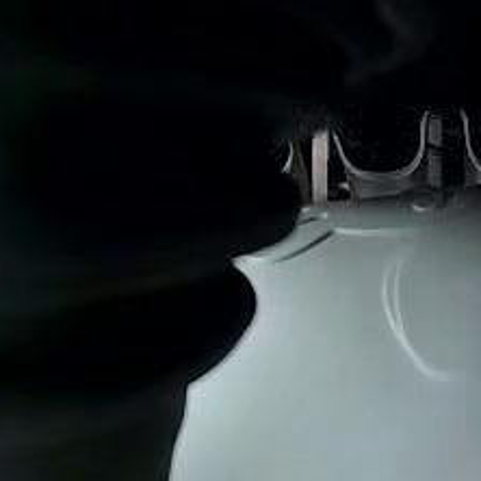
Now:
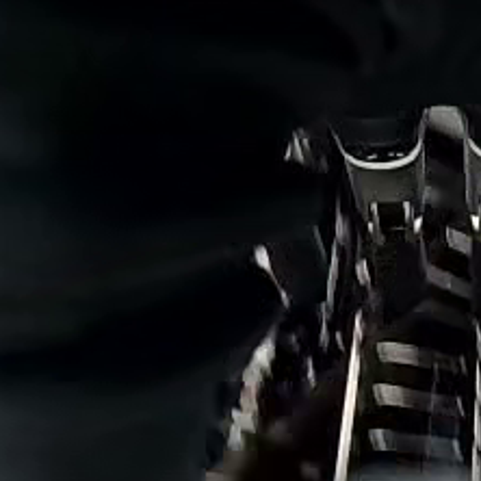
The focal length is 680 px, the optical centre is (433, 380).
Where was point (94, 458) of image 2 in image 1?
on the gripper
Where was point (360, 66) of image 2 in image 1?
on the gripper
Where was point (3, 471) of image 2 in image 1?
on the gripper
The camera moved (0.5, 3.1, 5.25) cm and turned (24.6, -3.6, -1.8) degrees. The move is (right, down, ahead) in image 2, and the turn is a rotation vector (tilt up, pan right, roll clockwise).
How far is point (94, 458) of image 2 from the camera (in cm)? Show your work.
Same point in image 1: it moves with the camera, so can't triangulate
Depth ≈ 6.0 cm
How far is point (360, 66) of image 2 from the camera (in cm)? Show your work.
Same point in image 1: it moves with the camera, so can't triangulate
Depth ≈ 6.7 cm
